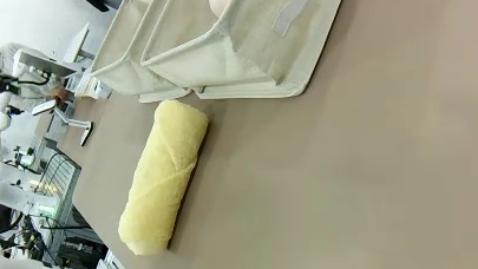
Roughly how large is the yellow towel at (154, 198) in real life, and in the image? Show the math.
Physical size ≈ 22.1 cm
Endpoints: (136, 254), (186, 105)
Size in the image = sqrt((186 - 136)^2 + (254 - 105)^2) = 157 px
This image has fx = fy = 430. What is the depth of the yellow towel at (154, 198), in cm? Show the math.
Depth = focal length * physical size / size in the image = 430 * 22.1 / 157 = 60.5 cm
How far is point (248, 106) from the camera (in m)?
0.566
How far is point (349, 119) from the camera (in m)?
0.407
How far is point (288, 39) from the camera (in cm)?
44.9
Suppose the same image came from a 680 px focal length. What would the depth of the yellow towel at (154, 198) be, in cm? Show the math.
Depth = focal length * physical size / size in the image = 680 * 22.1 / 157 = 95.7 cm
